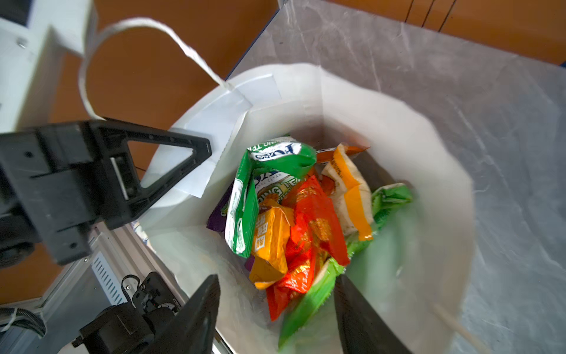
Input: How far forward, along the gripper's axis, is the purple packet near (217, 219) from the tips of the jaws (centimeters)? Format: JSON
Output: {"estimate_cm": 13.4}
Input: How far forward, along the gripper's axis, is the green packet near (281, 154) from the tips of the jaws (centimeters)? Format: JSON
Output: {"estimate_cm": 8.0}
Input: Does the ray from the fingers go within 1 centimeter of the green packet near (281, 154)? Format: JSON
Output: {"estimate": false}
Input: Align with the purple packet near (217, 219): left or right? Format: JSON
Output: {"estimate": "left"}
